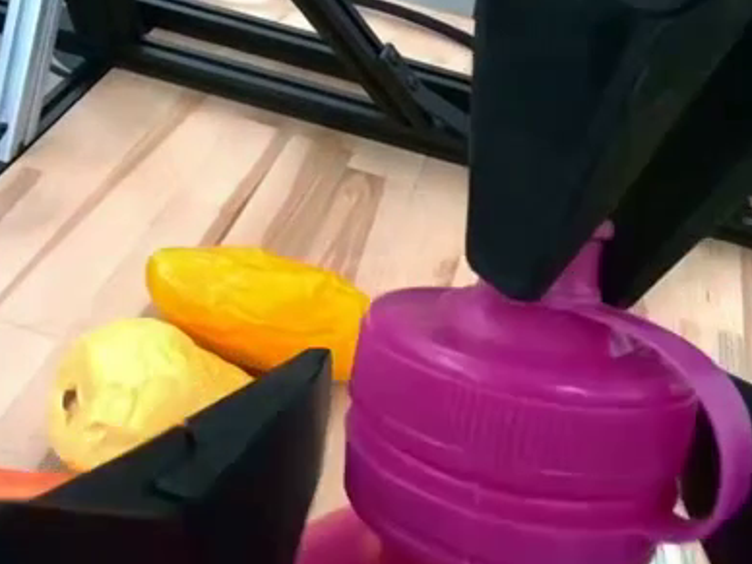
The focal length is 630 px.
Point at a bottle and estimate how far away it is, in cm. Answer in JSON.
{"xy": [530, 400], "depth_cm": 6.4}
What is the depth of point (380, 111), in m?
0.431
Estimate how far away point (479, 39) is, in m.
0.069
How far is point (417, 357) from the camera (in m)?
0.070
